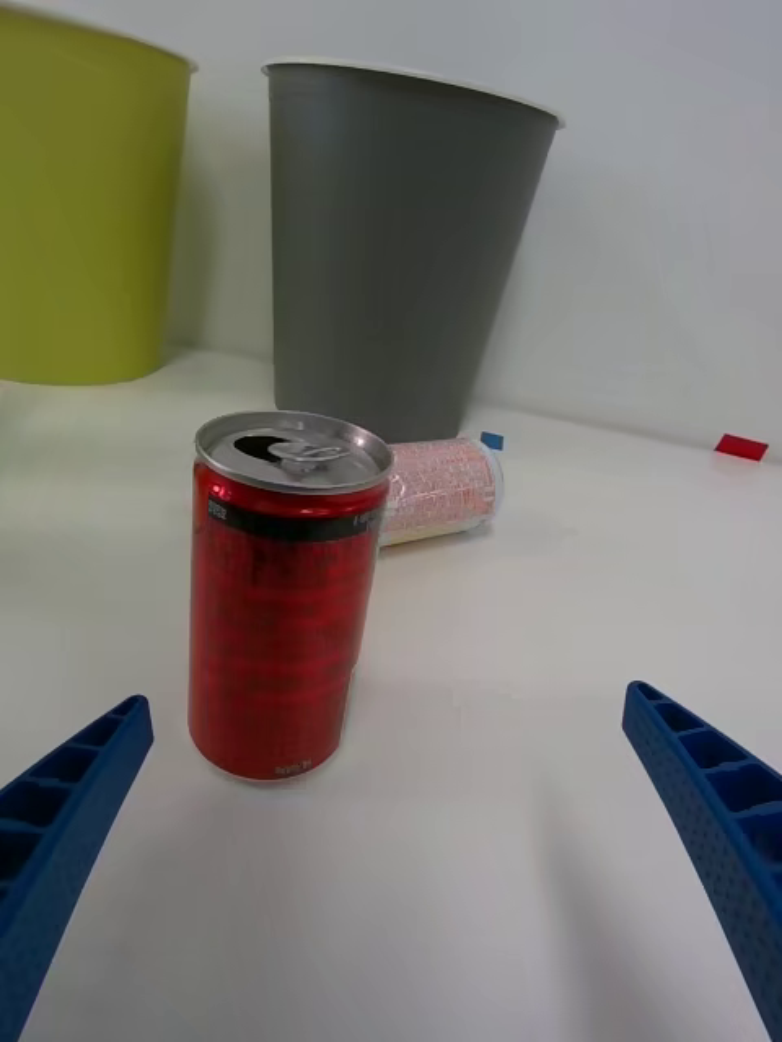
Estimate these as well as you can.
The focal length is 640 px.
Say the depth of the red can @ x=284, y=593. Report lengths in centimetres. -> It's roughly 16.0 cm from the lens.
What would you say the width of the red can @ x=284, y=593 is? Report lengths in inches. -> Close to 1.9 in.
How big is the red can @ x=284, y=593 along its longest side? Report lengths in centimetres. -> close to 11.2 cm
